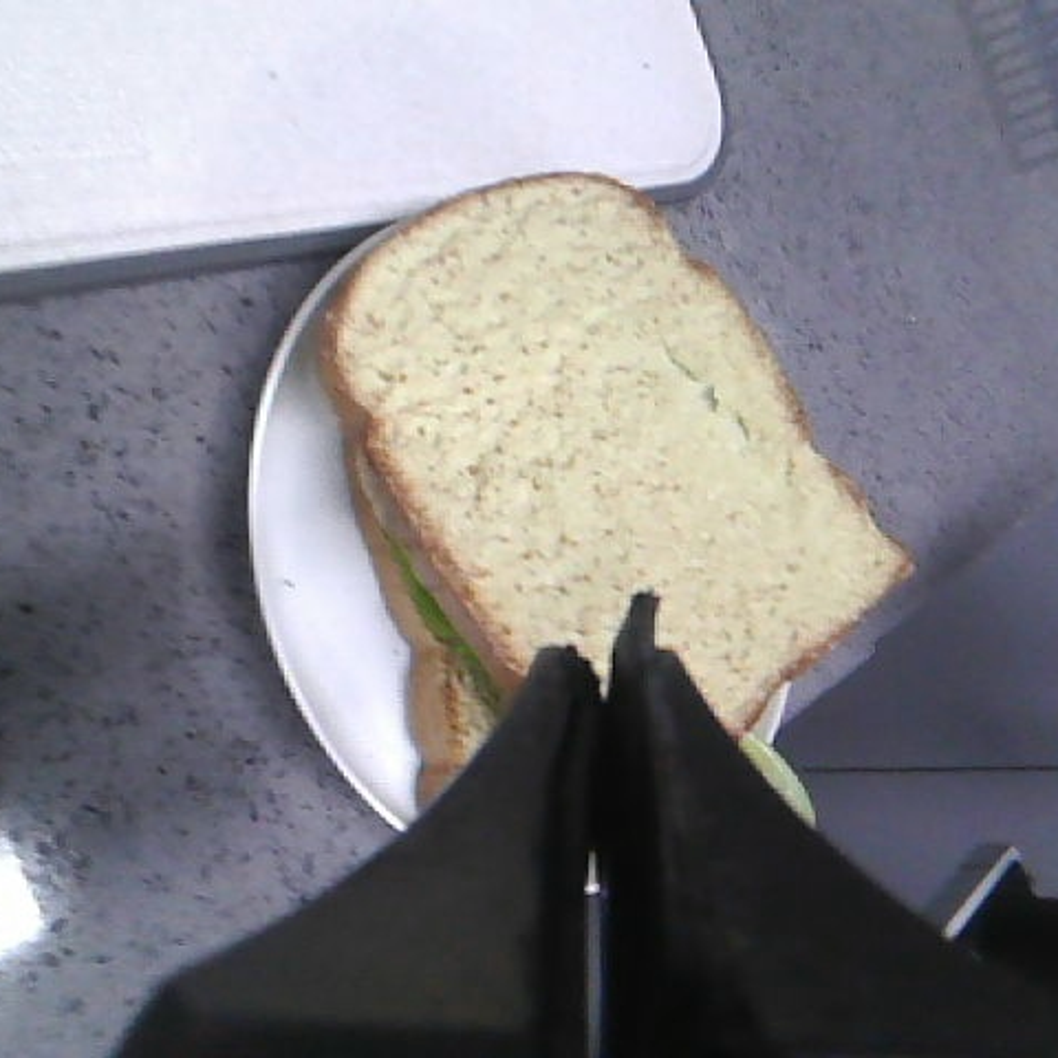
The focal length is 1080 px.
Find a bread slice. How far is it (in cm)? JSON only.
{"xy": [571, 417], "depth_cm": 25.2}
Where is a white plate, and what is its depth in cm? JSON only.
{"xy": [342, 655], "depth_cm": 25.9}
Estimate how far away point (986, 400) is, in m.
0.502
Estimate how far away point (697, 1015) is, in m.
0.064
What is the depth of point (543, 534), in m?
0.242
